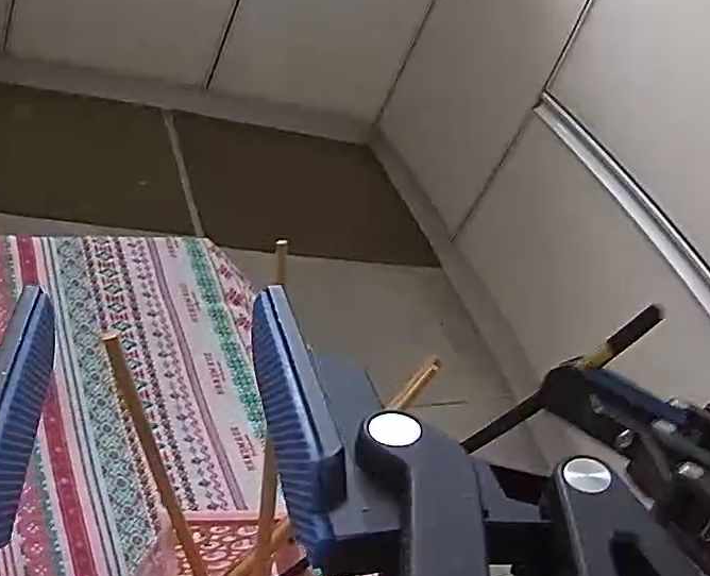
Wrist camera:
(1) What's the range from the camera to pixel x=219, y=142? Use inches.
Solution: Close to 49.4 inches.
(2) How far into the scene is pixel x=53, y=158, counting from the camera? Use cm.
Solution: 99.7 centimetres from the camera.
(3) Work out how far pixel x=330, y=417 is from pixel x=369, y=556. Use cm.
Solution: The distance is about 2.2 centimetres.
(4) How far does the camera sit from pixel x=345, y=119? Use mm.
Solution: 1409 millimetres.
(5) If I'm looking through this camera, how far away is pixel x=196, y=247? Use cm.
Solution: Around 60.4 centimetres.
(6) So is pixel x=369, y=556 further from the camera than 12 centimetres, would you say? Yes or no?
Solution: No
